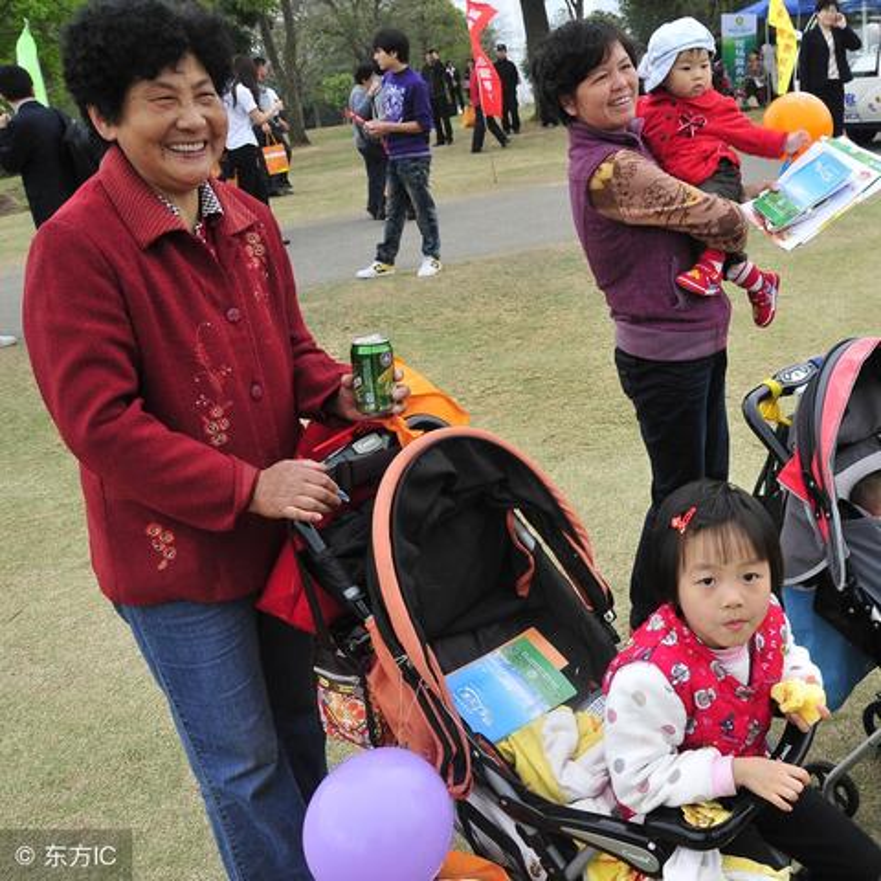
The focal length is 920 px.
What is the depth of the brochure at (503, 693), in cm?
206.6
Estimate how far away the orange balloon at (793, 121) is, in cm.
381.1
